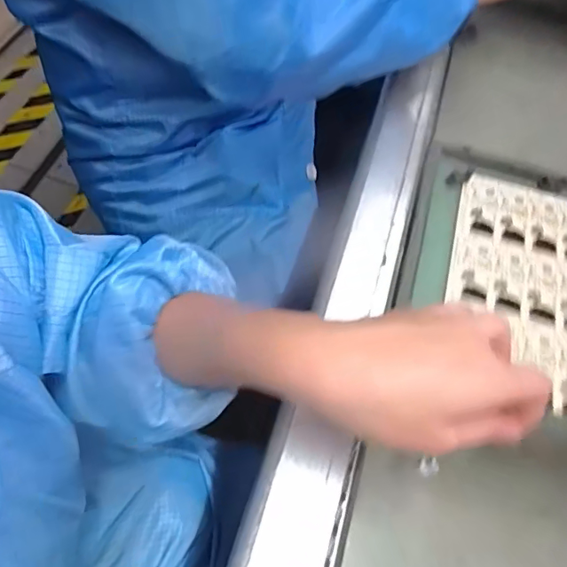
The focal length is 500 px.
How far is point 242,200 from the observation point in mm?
580

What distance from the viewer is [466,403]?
24.9cm

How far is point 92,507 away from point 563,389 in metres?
0.389

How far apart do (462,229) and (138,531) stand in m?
0.378

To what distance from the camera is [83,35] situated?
469 mm

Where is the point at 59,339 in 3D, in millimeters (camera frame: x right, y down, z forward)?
(-138, 34, 288)

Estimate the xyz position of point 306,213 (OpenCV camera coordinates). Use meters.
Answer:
(0.023, -0.086, 0.618)

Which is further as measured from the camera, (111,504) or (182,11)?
(111,504)

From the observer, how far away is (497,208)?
0.435 metres

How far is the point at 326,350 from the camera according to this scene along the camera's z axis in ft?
0.818

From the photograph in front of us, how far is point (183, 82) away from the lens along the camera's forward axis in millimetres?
514

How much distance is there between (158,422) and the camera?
282 mm

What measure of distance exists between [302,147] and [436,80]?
0.183 m

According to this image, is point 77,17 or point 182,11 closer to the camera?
point 182,11

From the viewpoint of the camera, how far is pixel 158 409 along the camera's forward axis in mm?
285

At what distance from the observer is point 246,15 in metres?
0.339

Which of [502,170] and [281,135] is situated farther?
[281,135]

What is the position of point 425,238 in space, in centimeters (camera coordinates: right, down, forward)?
(10.9, -3.6, 41.3)

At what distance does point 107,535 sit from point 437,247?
1.212ft

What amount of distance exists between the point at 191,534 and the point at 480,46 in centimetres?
72.0

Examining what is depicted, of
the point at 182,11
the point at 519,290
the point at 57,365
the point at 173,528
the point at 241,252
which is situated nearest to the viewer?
the point at 57,365

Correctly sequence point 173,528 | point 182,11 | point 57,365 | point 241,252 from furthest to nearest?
point 241,252
point 173,528
point 182,11
point 57,365

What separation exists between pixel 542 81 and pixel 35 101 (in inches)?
54.13
